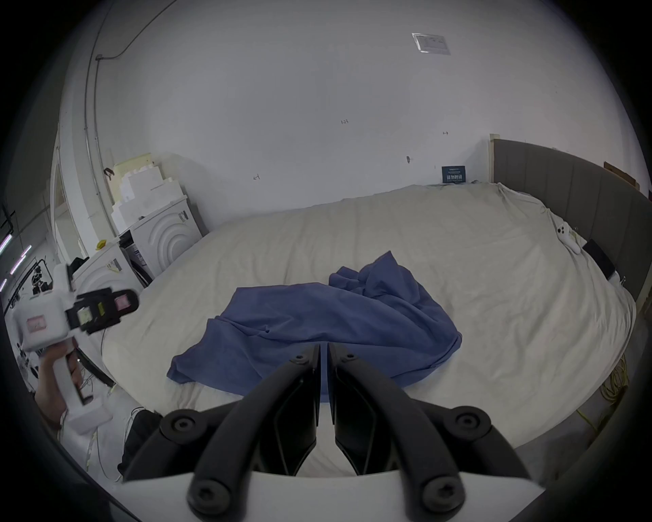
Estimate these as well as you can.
Judging by eye, the point at (304, 332) is 358 millimetres from the camera.
Judging by eye, the point at (466, 349) is 248 millimetres from the camera.
Judging by eye, the point at (279, 237) is 801 millimetres from the camera.
